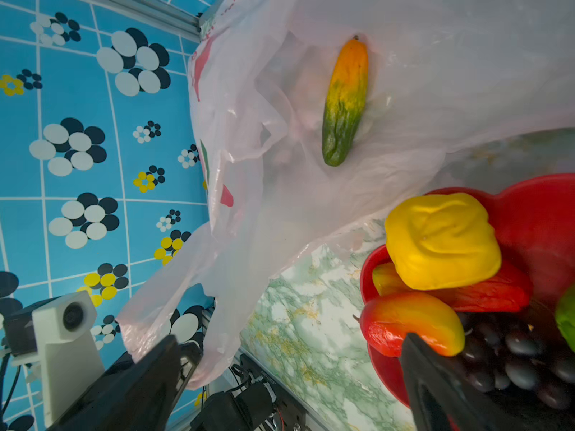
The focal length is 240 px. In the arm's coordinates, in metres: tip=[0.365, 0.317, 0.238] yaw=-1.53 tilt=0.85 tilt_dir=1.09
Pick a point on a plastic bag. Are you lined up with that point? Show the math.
Plastic bag: at (484, 70)
Spot straight below the gripper: (402, 272)
Gap right in the picture ≈ 0.031 m
Gap up in the picture ≈ 0.159 m
Picture right, in the arm's axes = (cos(yaw), sin(yaw)) = (cos(-1.53), sin(-1.53)) = (0.041, -0.999)
Picture up, in the arm's axes = (-sin(yaw), cos(yaw)) = (0.999, 0.041)
Move = gap right × picture right + gap up × picture up = 0.031 × (0.041, -0.999) + 0.159 × (0.999, 0.041) = (0.160, -0.024) m
New position = tip + move = (0.365, 0.317) + (0.160, -0.024) = (0.525, 0.293) m
Distance to move = √(0.160² + (-0.024)²) = 0.162 m
Lined up (within 0.02 m)? 0.162 ≥ 0.02, so no
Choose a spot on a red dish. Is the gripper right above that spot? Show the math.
Red dish: at (551, 219)
Spot straight below the gripper: (402, 272)
Gap right in the picture ≈ 0.078 m
Gap up in the picture ≈ 0.040 m
Picture right, in the arm's axes = (cos(yaw), sin(yaw)) = (cos(-1.53), sin(-1.53)) = (0.041, -0.999)
Picture up, in the arm's axes = (-sin(yaw), cos(yaw)) = (0.999, 0.041)
Move = gap right × picture right + gap up × picture up = 0.078 × (0.041, -0.999) + 0.040 × (0.999, 0.041) = (0.043, -0.076) m
New position = tip + move = (0.365, 0.317) + (0.043, -0.076) = (0.408, 0.241) m
Distance to move = √(0.043² + (-0.076)²) = 0.087 m
Lined up (within 0.02 m)? 0.087 ≥ 0.02, so no
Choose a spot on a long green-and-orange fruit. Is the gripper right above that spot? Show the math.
Long green-and-orange fruit: at (345, 102)
Spot straight below the gripper: (402, 272)
Gap right in the picture ≈ -0.081 m
Gap up in the picture ≈ 0.147 m
Picture right, in the arm's axes = (cos(yaw), sin(yaw)) = (cos(-1.53), sin(-1.53)) = (0.041, -0.999)
Picture up, in the arm's axes = (-sin(yaw), cos(yaw)) = (0.999, 0.041)
Move = gap right × picture right + gap up × picture up = -0.081 × (0.041, -0.999) + 0.147 × (0.999, 0.041) = (0.144, 0.087) m
New position = tip + move = (0.365, 0.317) + (0.144, 0.087) = (0.509, 0.404) m
Distance to move = √(0.144² + 0.087²) = 0.168 m
Lined up (within 0.02 m)? 0.168 ≥ 0.02, so no
